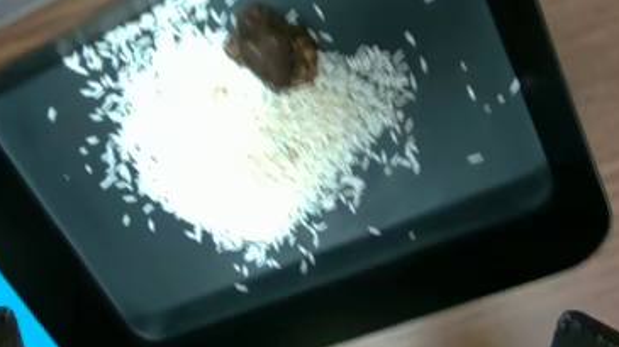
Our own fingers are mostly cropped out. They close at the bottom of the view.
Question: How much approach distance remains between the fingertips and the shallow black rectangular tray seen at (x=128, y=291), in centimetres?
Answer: 18.0 centimetres.

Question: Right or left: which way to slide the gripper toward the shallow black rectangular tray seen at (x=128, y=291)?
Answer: Left.

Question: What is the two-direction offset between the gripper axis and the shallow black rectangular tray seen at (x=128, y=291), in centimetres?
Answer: 9.1 centimetres to the left and 14.2 centimetres down.

